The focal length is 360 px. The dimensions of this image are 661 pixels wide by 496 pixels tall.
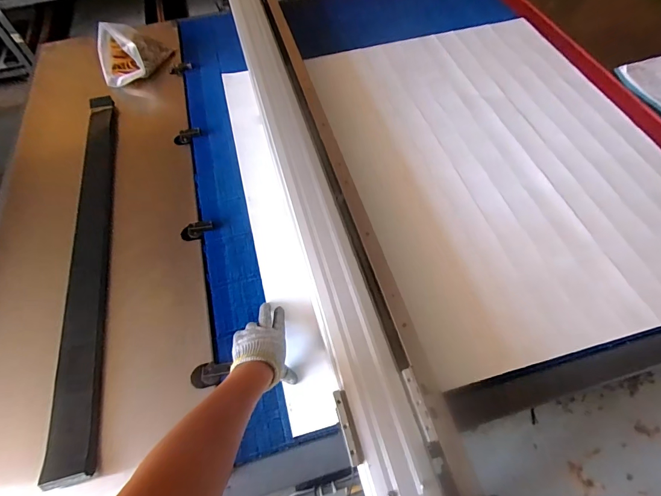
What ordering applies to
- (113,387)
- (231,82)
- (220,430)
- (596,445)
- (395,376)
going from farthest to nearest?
(596,445), (231,82), (113,387), (395,376), (220,430)

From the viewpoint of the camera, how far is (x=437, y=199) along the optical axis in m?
0.75

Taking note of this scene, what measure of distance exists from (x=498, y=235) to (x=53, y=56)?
1.50 m

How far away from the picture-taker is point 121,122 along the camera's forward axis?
102.7 cm

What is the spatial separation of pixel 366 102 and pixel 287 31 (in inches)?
12.14

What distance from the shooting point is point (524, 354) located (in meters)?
0.60

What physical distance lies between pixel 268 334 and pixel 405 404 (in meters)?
0.23

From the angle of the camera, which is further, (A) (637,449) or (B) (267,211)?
(A) (637,449)

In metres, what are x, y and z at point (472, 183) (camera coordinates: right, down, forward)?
(0.306, -0.139, 0.778)

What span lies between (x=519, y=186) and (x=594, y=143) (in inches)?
9.02

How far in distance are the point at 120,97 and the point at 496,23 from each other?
1.13 metres

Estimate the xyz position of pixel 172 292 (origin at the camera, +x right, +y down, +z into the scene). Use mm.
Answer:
(-312, 88, 705)

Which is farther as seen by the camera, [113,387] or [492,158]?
[492,158]

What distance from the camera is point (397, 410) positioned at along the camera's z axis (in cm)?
47.6

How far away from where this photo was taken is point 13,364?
2.317 ft

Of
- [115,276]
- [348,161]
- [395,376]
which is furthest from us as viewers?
[348,161]

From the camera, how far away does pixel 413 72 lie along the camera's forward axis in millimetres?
978

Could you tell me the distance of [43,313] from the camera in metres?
0.78

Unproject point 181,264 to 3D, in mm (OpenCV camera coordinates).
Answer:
(-306, 34, 736)

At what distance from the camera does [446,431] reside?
478 mm

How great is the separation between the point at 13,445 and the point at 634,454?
1.58 metres

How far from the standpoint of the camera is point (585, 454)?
112.2 cm

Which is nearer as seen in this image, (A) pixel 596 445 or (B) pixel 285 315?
(B) pixel 285 315
